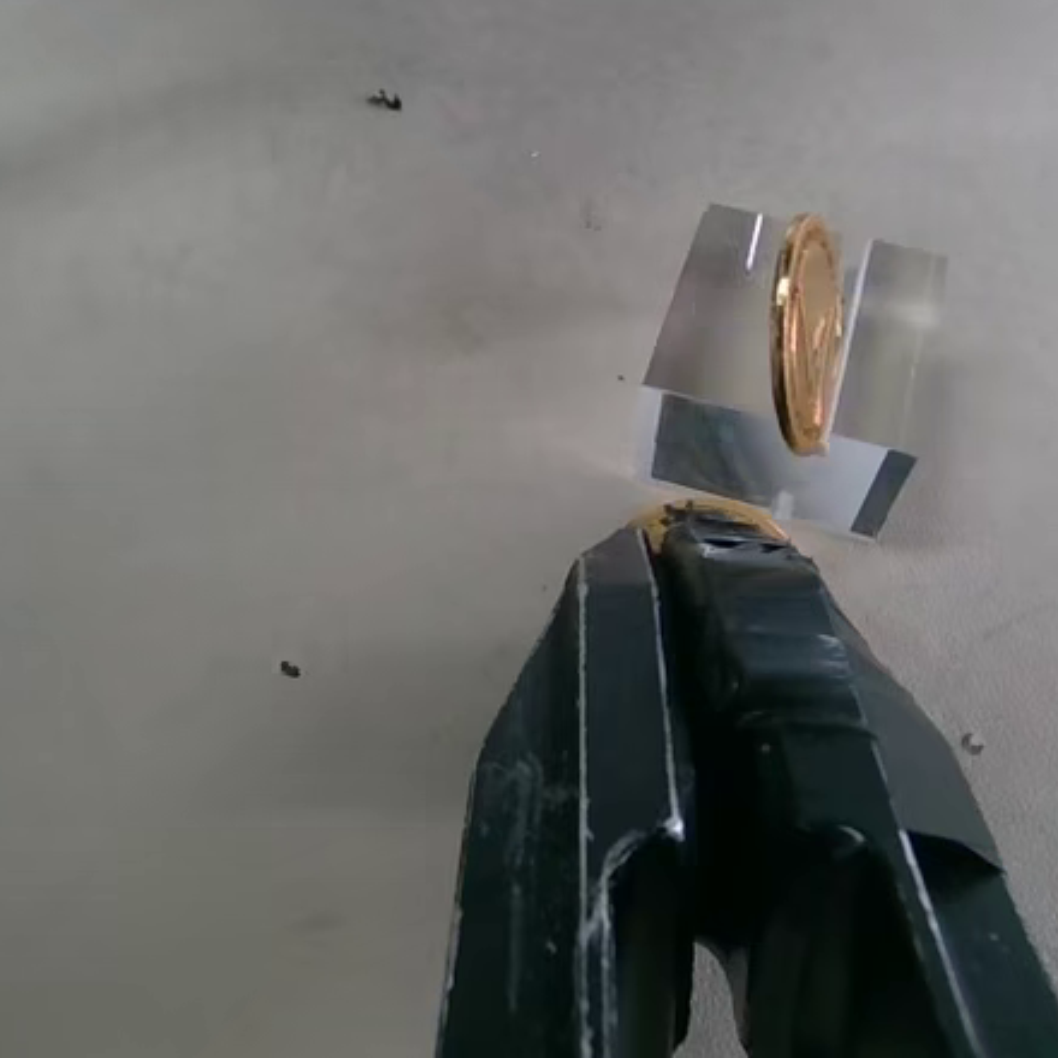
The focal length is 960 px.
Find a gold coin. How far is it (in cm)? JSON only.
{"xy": [806, 289], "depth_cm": 9.8}
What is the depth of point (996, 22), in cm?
16.3
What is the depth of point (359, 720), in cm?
10.1
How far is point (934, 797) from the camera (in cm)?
6.2
